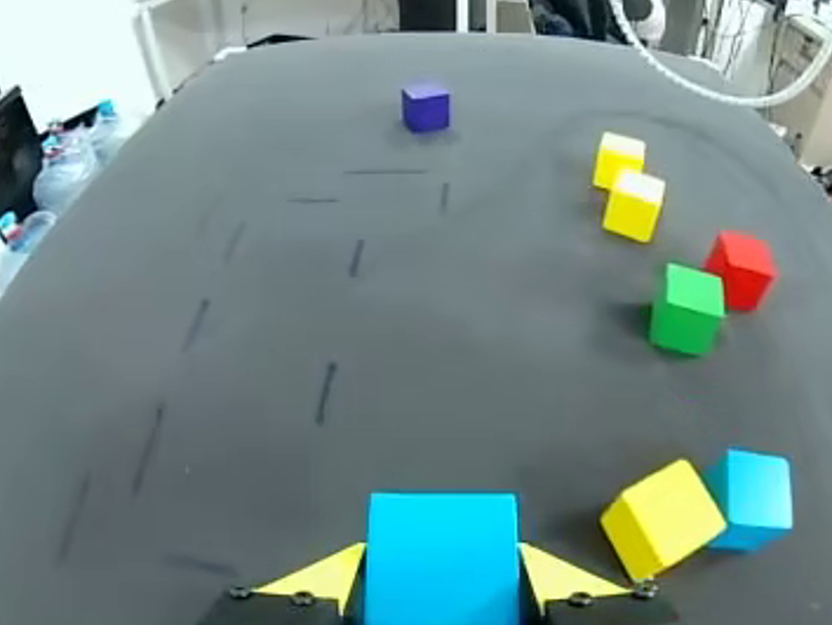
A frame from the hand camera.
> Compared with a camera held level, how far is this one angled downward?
About 48 deg
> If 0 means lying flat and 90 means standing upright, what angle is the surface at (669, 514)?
About 1 deg
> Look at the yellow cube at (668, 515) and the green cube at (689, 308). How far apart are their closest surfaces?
About 8.0 cm
